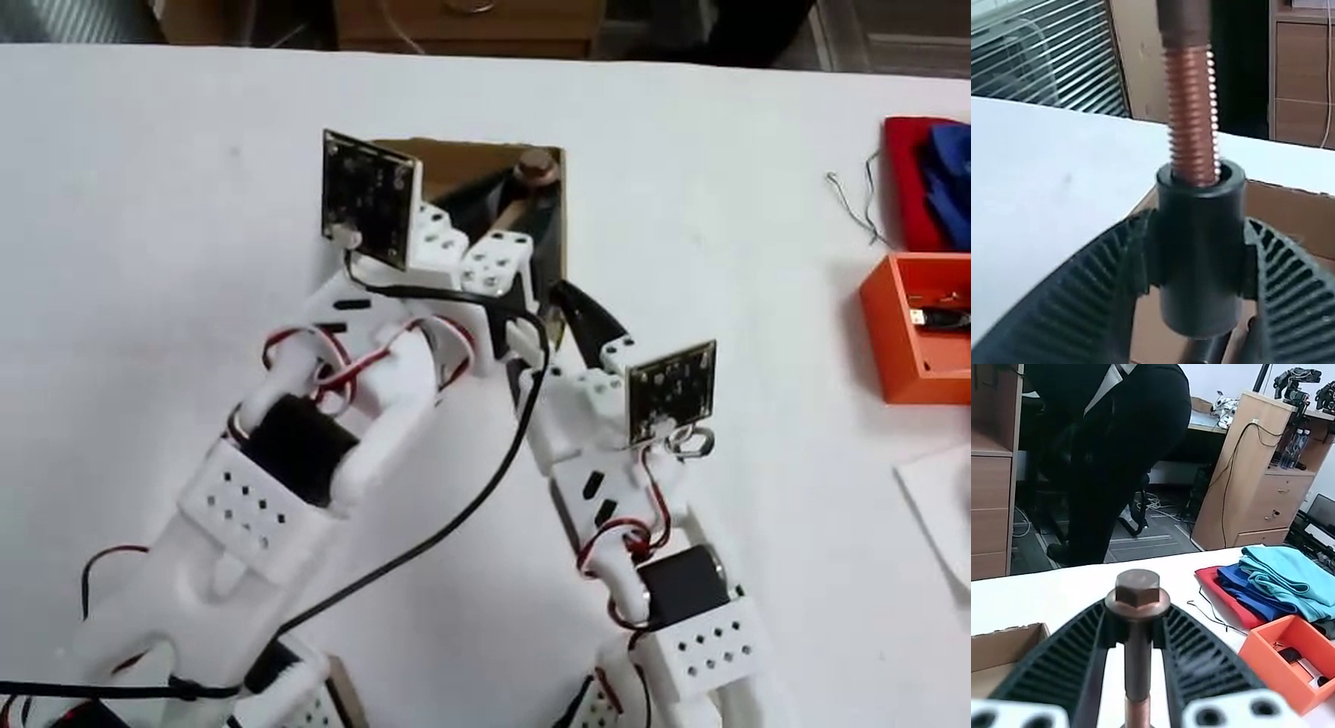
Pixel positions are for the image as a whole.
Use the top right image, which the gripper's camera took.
Question: Which object has the greater depth, the black sleeve at pixel column 1199, row 268 or the surface at column 1061, row 29? Use a full sentence.
Answer: Ranking the black sleeve at pixel column 1199, row 268 and the surface at column 1061, row 29 by depth, the farther comes out as the surface at column 1061, row 29.

Question: How far is the surface at column 1050, row 128 from where the picture was taken? [cm] Use a full sentence.
Answer: The surface at column 1050, row 128 lies at roughly 59.8cm from the camera.

Question: What margin of depth does the surface at column 1050, row 79 have over the surface at column 1065, row 350? [cm] Use a full sentence.
Answer: The distance from the camera to the surface at column 1050, row 79 minus the distance to the surface at column 1065, row 350 comes out to 125.8cm.

Question: The surface at column 1238, row 348 is how far from the camera? [cm] Use a full sentence.
Answer: The surface at column 1238, row 348 sits 31.5cm from the camera.

Question: What is the distance between the camera and the surface at column 1297, row 121? [cm] Use a full sentence.
Answer: Along the camera's viewing axis, the surface at column 1297, row 121 is 162.3cm out.

Question: How far off is the surface at column 1102, row 323 from whoever took this picture? [cm] Use a full sentence.
Answer: Measured from the camera, the surface at column 1102, row 323 is 9.8cm away.

Question: How far off is the black sleeve at pixel column 1199, row 268 from the surface at column 1297, row 121? [cm] Use a full sentence.
Answer: The vector from the surface at column 1297, row 121 to the black sleeve at pixel column 1199, row 268 has a length of 157.0cm.

